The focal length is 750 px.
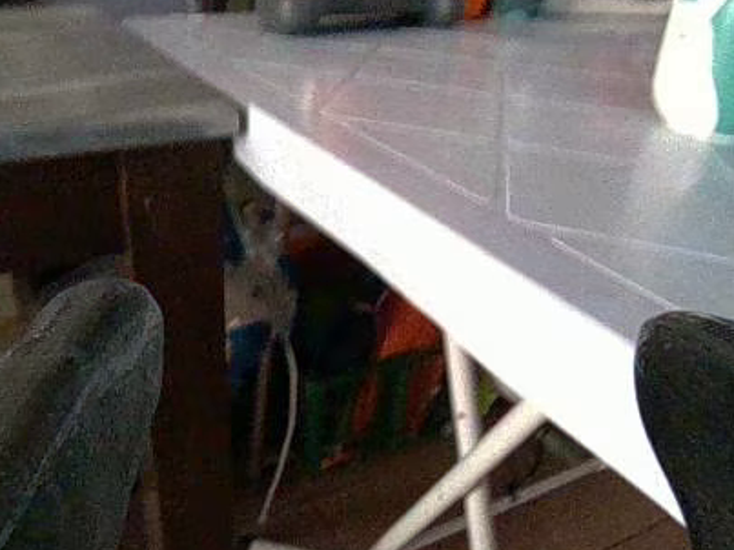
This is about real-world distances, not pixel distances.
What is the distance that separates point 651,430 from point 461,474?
556 mm

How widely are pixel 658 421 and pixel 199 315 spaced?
42.8 cm

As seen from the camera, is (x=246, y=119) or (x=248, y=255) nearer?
(x=246, y=119)

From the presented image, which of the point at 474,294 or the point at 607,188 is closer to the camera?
the point at 474,294

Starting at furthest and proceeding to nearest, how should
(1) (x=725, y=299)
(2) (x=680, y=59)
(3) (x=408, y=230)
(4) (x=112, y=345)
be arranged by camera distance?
1. (2) (x=680, y=59)
2. (3) (x=408, y=230)
3. (1) (x=725, y=299)
4. (4) (x=112, y=345)

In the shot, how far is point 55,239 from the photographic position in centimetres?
41.9

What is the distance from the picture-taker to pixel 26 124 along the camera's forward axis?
376mm

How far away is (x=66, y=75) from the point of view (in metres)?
0.467

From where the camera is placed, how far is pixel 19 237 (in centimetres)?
40.5

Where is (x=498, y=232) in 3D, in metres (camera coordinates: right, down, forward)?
(0.051, -0.017, 0.292)

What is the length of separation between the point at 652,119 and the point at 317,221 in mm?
228

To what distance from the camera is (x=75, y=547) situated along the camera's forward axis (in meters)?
0.069

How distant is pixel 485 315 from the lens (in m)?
0.273

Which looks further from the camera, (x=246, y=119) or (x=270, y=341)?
(x=270, y=341)

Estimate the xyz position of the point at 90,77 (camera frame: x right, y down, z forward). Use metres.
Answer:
(-0.176, -0.125, 0.466)

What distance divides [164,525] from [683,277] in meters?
0.450

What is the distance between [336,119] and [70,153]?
144 millimetres

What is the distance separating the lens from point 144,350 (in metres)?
0.092

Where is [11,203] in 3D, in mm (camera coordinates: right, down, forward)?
(-192, -39, 394)

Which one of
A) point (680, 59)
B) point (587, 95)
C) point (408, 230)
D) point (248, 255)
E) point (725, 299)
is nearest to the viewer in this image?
point (725, 299)

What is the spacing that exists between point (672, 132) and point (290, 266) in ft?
1.720

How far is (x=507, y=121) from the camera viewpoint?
0.435m

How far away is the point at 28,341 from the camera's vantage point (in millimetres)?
79
